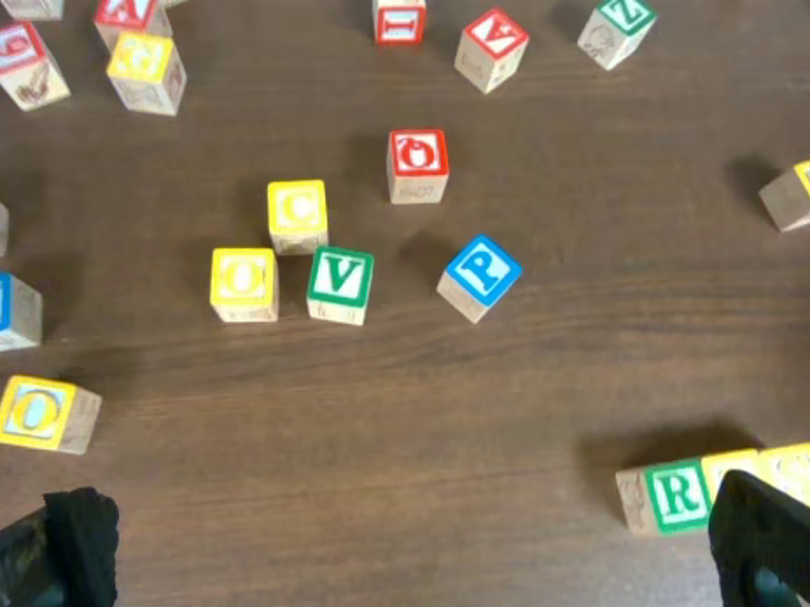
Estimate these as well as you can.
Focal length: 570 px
Question: How far must I push the gripper forward so the fingertips line up with the different yellow cube at (48, 413) in cm?
Answer: 13.9 cm

Question: What's the horizontal offset of the different yellow cube at (48, 413) from the tool tip in this view in cm?
Answer: left by 15.7 cm

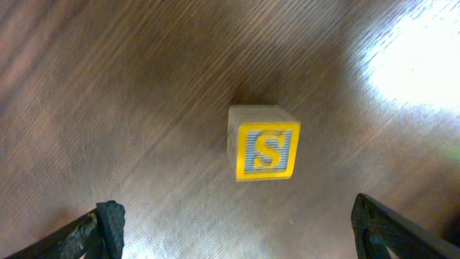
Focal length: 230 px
Question: How far must I push the gripper forward so the fingertips line up with the different yellow cube in cm?
Answer: 2.7 cm

Question: What's the horizontal offset of the different yellow cube from the tool tip in this view in cm?
Answer: right by 1.7 cm

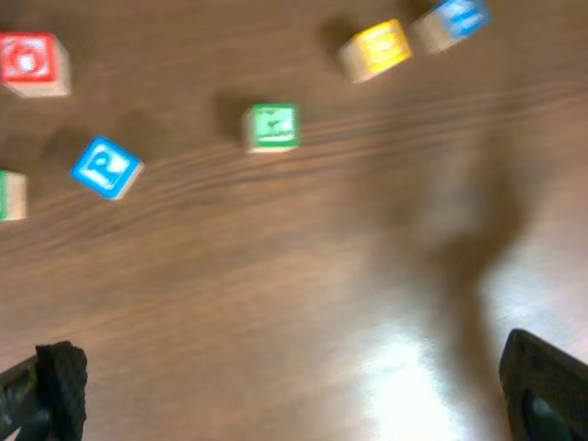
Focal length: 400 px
Question: How far must I push the gripper forward so the fingertips line up with the different yellow cube at (376, 49) in cm?
Answer: 24.9 cm

Question: What's the horizontal offset of the different yellow cube at (376, 49) from the tool tip in this view in cm?
Answer: right by 7.1 cm

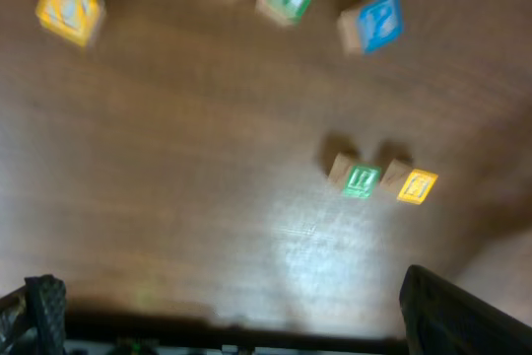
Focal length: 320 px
Question: How far must I push the gripper forward so the fingertips line up with the different yellow cube at (70, 18) in cm?
Answer: 16.1 cm

Question: What's the horizontal offset of the different yellow cube at (70, 18) from the tool tip in this view in cm?
Answer: left by 9.9 cm

